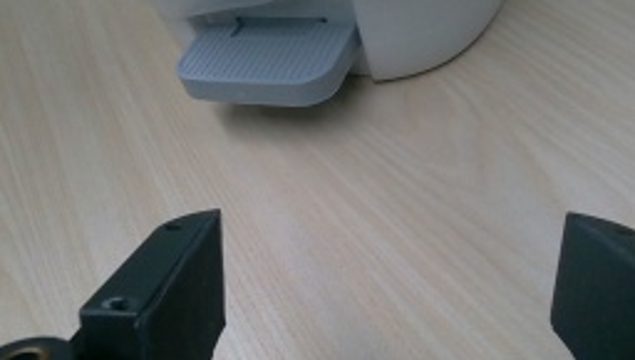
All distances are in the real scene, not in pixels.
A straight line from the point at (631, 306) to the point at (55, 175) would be 22.6 cm long.
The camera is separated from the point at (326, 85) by 19.5 cm.
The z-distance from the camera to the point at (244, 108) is 23.5 cm.
